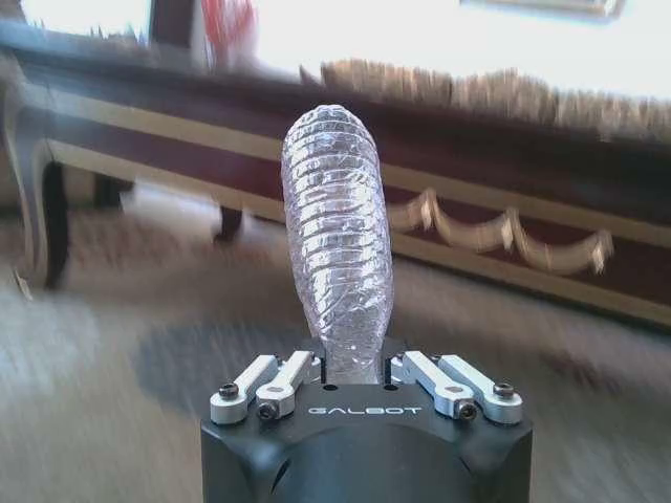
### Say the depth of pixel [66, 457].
0.54 m

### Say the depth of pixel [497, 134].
0.52 m

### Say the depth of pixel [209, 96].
0.63 m

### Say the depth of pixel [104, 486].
0.51 m

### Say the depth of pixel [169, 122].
0.67 m

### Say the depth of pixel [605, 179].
0.50 m

